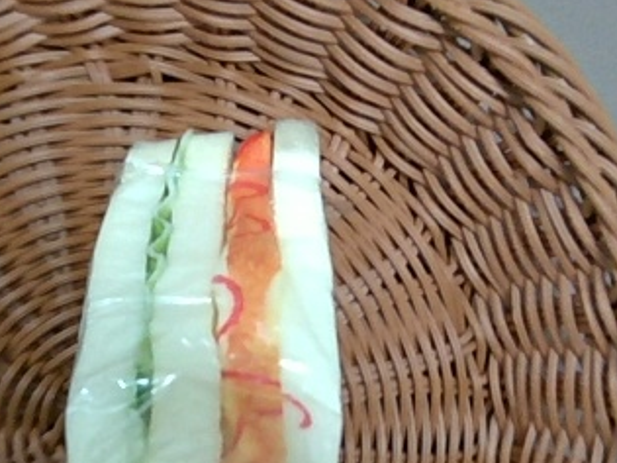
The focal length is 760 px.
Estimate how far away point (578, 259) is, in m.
0.194
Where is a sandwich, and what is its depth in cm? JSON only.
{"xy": [206, 438], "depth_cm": 13.1}
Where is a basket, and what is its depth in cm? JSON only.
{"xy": [486, 222], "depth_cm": 21.2}
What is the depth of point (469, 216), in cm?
21.5
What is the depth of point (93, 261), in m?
0.151
